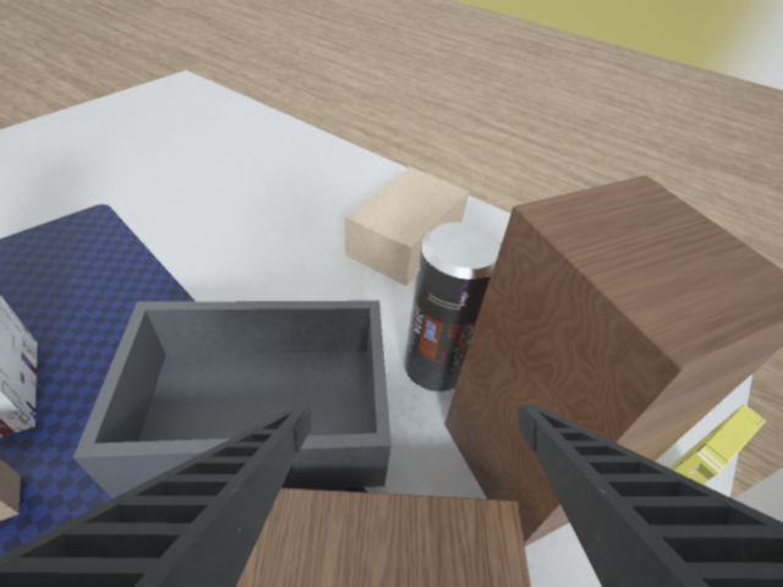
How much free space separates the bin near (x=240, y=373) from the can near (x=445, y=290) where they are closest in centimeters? Approx. 2.2 centimeters
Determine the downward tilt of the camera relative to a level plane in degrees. Approx. 46 deg
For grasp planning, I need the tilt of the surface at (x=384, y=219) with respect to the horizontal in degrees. Approx. 0 deg
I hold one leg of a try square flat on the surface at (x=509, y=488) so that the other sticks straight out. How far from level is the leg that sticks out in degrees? Approx. 0 deg
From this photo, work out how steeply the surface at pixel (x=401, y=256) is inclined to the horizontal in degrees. Approx. 90 deg
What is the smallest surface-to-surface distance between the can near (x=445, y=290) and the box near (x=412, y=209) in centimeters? Approx. 6.9 centimeters
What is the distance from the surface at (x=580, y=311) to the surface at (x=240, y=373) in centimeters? Approx. 26.6 centimeters
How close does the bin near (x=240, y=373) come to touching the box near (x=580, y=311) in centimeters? Approx. 4.8 centimeters
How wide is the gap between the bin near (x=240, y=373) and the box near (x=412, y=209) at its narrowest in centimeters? Approx. 8.2 centimeters
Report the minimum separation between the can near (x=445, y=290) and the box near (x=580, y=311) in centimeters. Approx. 2.3 centimeters
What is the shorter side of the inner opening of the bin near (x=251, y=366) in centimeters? Approx. 10.0 centimeters
